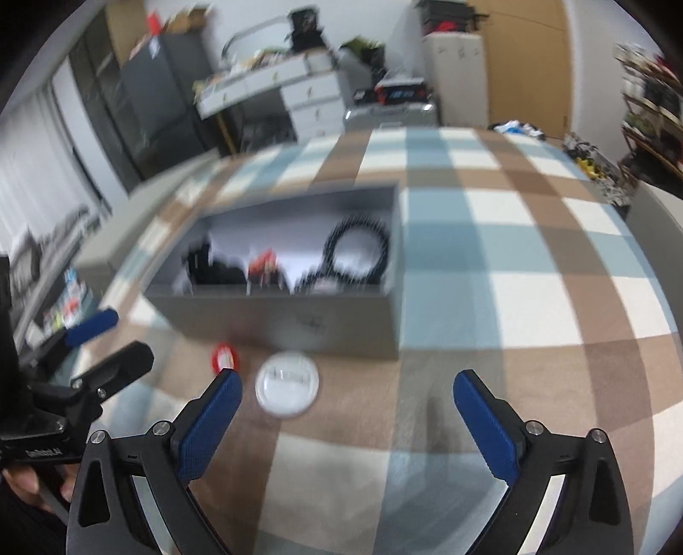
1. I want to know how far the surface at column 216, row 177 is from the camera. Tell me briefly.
46.3 cm or so.
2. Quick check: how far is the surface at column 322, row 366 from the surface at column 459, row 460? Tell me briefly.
Roughly 9.8 cm in a straight line.
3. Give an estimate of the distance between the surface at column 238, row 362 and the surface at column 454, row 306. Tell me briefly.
Estimated: 15.4 cm.
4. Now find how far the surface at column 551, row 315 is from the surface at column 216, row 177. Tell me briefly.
Around 59.1 cm, point to point.
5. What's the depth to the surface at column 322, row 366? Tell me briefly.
15.9 cm from the camera.
